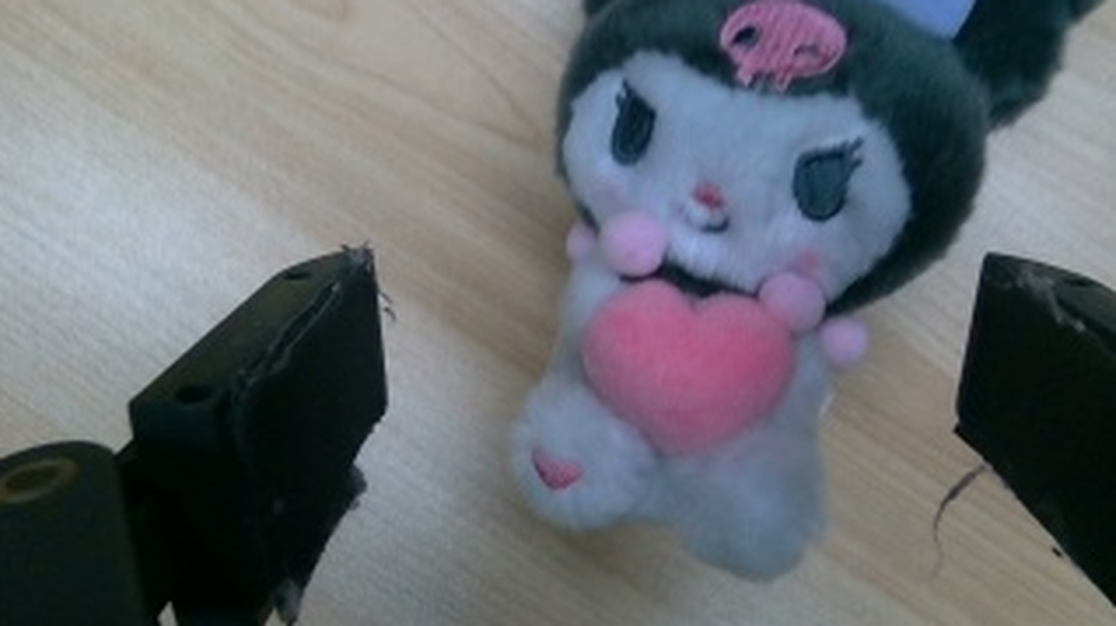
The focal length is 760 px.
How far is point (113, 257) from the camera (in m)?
0.155
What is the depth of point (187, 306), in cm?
15.6
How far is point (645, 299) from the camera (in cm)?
11.6
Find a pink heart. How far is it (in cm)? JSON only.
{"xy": [687, 361], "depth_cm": 11.1}
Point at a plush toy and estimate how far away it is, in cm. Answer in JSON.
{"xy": [802, 68], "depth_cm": 11.4}
